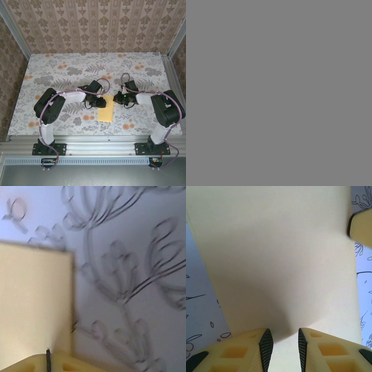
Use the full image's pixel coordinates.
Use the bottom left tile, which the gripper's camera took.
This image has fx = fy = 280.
the camera and pixel [171, 260] more than 20 cm apart? Write 1 for yes and 0 for no.
0
Guess how far the paper at [0, 305] is from the lens. Report lengths in centimeters.
Estimated at 10.9 cm.
Find the distance between pixel [72, 344] and the camera. Report lengths in centimeters.
It's 9.3 cm away.
What's the range from the camera to pixel [174, 256] (centimeters)?
The camera is 6.8 cm from pixel [174, 256].
